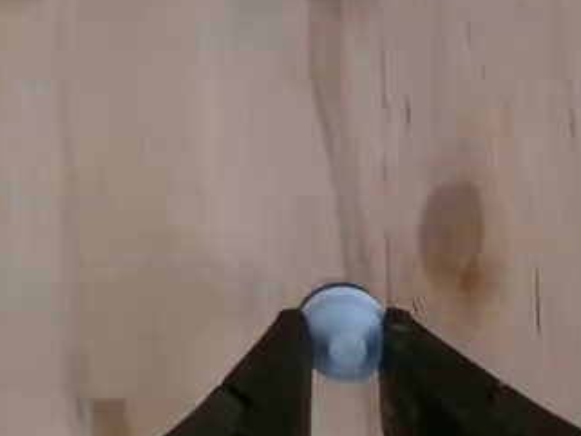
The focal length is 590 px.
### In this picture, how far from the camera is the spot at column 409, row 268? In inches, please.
6.3

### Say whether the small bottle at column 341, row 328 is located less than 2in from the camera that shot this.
No

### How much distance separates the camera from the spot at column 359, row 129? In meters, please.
0.166

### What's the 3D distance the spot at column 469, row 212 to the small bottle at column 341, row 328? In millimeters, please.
71

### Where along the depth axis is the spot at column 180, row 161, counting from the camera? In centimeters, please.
17.4

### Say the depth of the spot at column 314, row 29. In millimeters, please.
170

